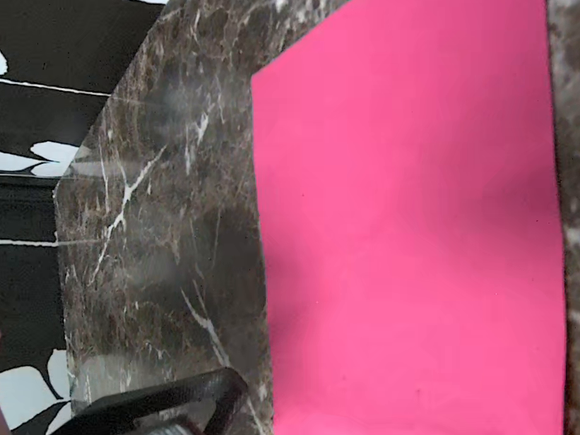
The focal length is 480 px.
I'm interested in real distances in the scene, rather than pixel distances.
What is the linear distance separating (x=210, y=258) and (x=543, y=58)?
0.214 metres

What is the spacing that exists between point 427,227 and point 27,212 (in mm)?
739

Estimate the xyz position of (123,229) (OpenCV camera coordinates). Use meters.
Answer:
(-0.129, 0.012, 0.440)

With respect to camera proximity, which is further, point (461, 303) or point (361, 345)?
point (361, 345)

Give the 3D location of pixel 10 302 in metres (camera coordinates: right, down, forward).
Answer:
(-0.356, 0.110, 0.737)

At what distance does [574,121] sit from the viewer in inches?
3.94

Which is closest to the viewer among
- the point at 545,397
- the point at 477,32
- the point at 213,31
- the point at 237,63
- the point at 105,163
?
the point at 545,397

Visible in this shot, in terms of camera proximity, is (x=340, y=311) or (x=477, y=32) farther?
(x=340, y=311)

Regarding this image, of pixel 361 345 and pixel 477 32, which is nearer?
pixel 477 32

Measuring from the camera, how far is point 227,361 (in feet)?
0.882

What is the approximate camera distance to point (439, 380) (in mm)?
134

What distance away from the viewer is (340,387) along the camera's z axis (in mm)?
179

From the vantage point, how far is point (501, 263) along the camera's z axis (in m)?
0.116

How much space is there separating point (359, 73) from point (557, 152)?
82mm

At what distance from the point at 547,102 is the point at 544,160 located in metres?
0.013

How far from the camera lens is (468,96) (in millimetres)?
126

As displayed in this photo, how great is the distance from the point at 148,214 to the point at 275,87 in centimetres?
19.9

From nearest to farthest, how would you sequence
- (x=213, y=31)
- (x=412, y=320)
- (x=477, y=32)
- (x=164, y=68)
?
(x=477, y=32), (x=412, y=320), (x=213, y=31), (x=164, y=68)

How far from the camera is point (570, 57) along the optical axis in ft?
0.333

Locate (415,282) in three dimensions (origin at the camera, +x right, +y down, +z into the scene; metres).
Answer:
(0.040, 0.019, 0.144)

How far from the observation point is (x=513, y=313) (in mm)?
112

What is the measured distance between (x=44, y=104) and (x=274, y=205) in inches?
16.08

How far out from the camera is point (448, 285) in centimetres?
13.2
